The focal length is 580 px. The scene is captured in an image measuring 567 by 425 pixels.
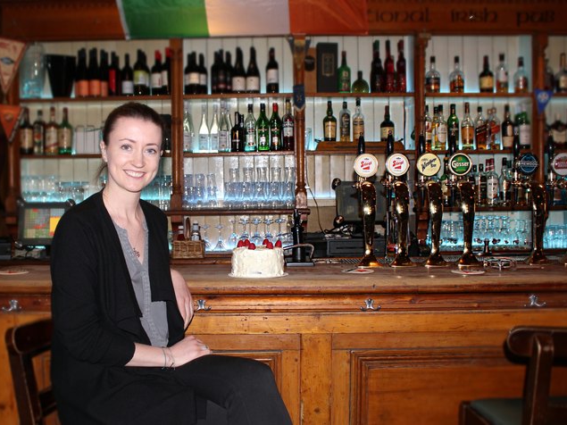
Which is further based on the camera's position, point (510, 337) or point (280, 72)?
point (280, 72)

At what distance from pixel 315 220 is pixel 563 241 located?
187 centimetres

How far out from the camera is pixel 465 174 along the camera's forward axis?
103 inches

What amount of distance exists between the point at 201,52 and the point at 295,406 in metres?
3.21

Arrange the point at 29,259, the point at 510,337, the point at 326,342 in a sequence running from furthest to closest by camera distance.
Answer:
the point at 29,259
the point at 326,342
the point at 510,337

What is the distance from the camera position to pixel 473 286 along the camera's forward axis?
6.59 ft

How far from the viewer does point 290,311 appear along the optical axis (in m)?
2.00

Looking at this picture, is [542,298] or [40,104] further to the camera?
[40,104]

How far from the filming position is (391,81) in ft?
14.2

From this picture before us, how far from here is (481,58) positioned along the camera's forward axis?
4.54 meters

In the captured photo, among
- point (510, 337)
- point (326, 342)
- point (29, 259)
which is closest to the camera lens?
point (510, 337)

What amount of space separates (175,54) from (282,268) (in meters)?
2.55

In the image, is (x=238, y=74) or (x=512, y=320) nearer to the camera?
(x=512, y=320)

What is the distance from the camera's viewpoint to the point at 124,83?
4.30 metres

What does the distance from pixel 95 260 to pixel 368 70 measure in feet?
11.4

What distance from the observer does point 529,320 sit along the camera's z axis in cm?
205

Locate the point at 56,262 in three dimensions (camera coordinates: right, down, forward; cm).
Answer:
(-56, 12, 143)

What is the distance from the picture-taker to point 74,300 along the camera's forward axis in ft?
4.63

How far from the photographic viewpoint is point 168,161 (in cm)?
447

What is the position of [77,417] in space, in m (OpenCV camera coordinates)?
(-0.53, 0.52, 1.48)

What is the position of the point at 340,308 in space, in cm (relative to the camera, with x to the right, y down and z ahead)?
(20, 33, 200)

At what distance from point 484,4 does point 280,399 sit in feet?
11.9

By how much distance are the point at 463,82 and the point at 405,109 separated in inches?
20.0
